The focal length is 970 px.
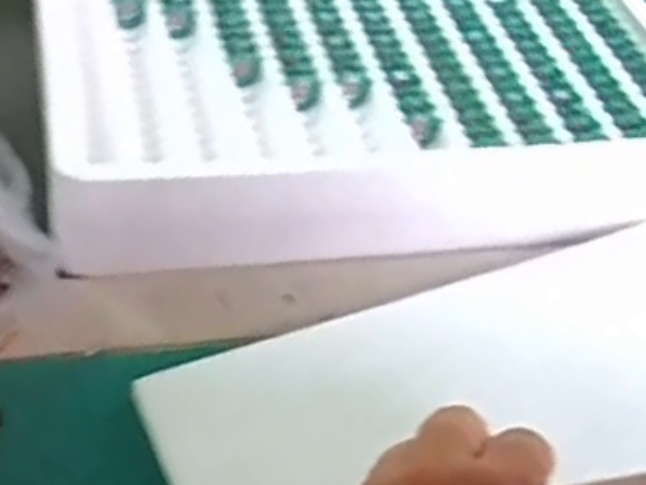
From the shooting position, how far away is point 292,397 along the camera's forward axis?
387 millimetres

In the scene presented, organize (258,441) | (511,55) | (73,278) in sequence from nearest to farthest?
(258,441)
(73,278)
(511,55)

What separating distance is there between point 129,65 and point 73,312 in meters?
0.137

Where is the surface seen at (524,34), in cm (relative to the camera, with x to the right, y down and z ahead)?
(10.5, -11.0, 52.7)

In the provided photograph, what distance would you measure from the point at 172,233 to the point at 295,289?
6.6 centimetres

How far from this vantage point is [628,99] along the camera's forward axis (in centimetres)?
49.8

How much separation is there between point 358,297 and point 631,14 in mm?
228

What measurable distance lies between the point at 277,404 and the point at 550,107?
20.8cm

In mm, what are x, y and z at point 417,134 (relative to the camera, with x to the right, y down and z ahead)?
(44, -50, 462)

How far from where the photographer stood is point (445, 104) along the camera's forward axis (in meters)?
0.476

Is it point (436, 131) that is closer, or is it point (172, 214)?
point (172, 214)

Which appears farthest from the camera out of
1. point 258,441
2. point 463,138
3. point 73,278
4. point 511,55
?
point 511,55

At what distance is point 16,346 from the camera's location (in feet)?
1.298

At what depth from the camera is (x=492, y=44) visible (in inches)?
20.18

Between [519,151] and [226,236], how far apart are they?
0.467 ft

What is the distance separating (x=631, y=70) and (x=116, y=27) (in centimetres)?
26.4

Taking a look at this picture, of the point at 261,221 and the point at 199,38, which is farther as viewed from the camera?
the point at 199,38

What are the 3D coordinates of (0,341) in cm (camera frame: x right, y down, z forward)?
(-13.4, 4.2, 39.4)

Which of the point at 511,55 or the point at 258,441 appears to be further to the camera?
the point at 511,55

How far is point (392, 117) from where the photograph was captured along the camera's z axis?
0.467 m

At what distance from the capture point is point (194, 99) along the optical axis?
1.538ft

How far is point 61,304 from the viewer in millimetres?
410

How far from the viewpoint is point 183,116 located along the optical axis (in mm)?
461
